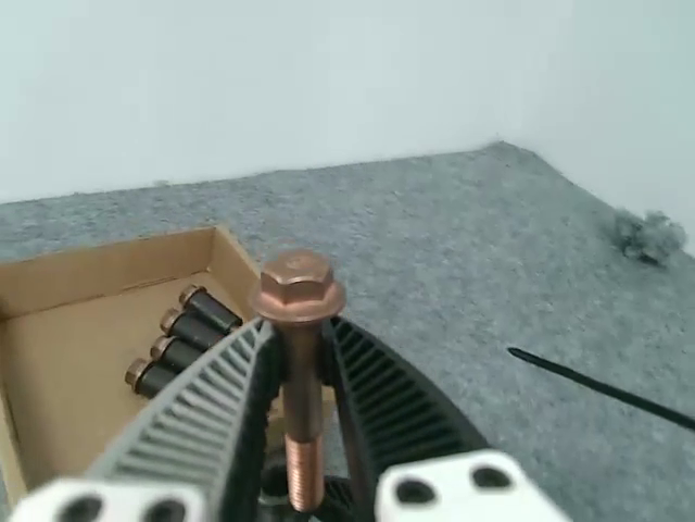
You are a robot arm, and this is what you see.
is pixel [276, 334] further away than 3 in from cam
Yes.
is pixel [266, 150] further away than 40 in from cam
No.
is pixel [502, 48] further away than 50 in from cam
No.
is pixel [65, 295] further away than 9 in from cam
Yes.
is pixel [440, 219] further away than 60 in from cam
No.
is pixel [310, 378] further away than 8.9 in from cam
No.
